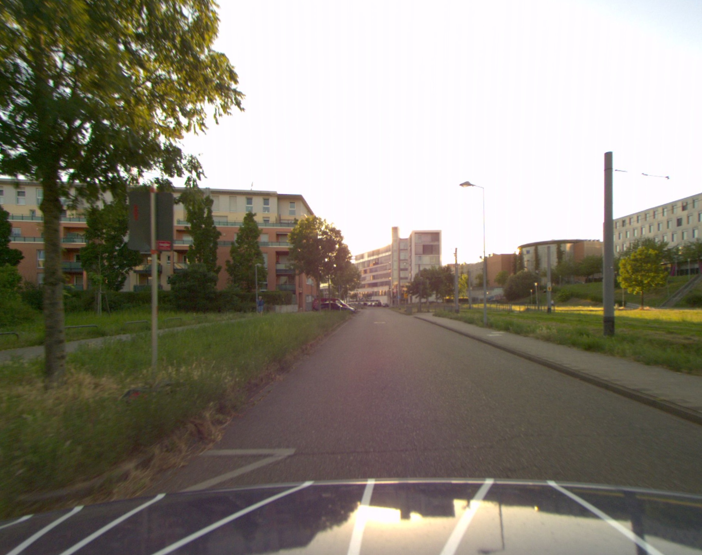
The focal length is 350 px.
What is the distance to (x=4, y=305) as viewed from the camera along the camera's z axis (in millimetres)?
17407

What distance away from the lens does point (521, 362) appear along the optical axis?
8.91 meters

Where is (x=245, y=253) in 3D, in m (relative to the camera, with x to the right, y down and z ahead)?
(-11.65, -2.61, 40.24)

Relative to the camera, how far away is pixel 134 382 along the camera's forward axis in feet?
19.9

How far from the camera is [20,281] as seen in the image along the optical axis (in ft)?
68.0

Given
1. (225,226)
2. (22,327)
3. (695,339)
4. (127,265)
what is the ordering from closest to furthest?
1. (695,339)
2. (22,327)
3. (127,265)
4. (225,226)

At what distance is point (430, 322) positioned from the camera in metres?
24.4

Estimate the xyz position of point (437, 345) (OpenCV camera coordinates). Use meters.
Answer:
(3.14, 2.45, 12.26)

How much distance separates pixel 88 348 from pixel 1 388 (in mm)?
3181

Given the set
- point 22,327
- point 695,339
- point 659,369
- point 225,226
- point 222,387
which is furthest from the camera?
point 225,226

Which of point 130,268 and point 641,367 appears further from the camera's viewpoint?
point 130,268

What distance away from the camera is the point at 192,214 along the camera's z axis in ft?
24.0

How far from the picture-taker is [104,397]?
209 inches

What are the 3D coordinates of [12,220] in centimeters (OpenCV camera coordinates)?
(-4100, -675, 4588)

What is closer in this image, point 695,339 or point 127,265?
point 695,339

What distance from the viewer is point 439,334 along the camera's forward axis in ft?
52.9

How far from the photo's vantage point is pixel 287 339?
10.4 m

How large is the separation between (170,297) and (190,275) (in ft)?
18.7

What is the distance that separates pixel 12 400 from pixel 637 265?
64013mm

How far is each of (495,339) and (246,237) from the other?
110 feet

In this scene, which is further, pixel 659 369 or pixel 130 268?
pixel 130 268

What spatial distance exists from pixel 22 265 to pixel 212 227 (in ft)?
77.8

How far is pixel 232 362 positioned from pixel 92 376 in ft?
7.77
